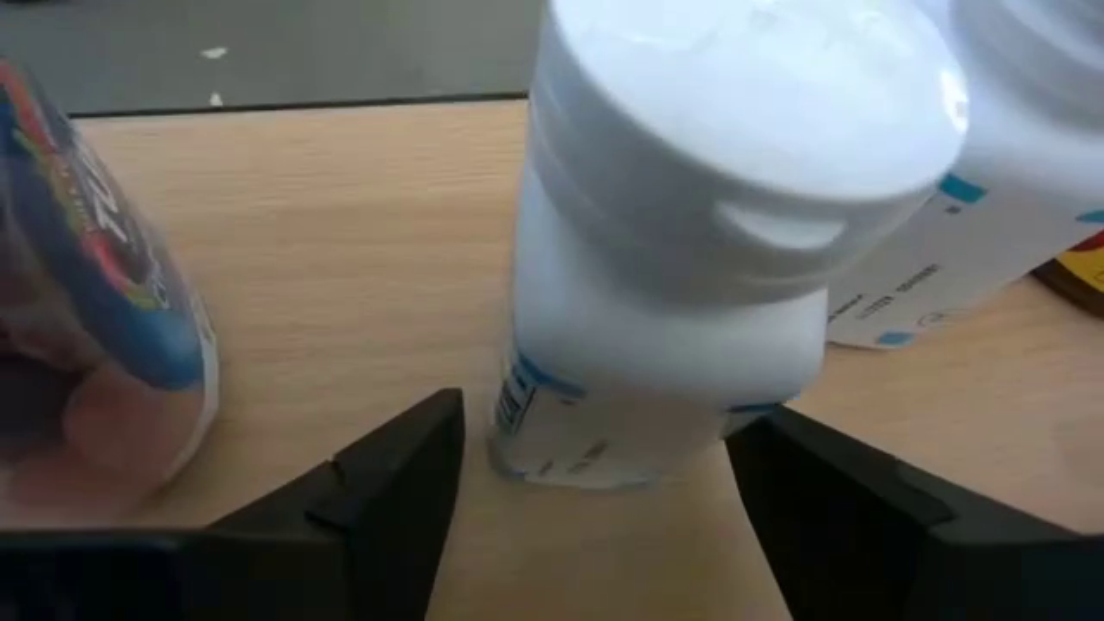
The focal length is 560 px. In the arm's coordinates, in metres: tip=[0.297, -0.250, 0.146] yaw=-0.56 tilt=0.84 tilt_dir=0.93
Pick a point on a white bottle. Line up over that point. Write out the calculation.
White bottle: at (708, 242)
Going straight down, the gripper lands at: (601, 409)
Offset right in the image ≈ -0.003 m
Offset up in the image ≈ -0.005 m, ignoring height (the point only appears above the landing spot because of the viewpoint)
Image right, in the arm's axes = (cos(yaw), sin(yaw)) = (cos(-0.56), sin(-0.56)) = (0.847, -0.531)
Image up, in the arm's axes = (-sin(yaw), cos(yaw)) = (0.531, 0.847)
Move = offset right × image right + offset up × image up = -0.003 × (0.847, -0.531) + (-0.005) × (0.531, 0.847) = (-0.005, -0.003) m
Goal = tip + move = (0.297, -0.250) + (-0.005, -0.003) = (0.292, -0.253) m
Distance to move = √((-0.005)² + (-0.003)²) = 0.006 m
Lined up before the move (within 0.02 m)? 0.006 < 0.02, so yes
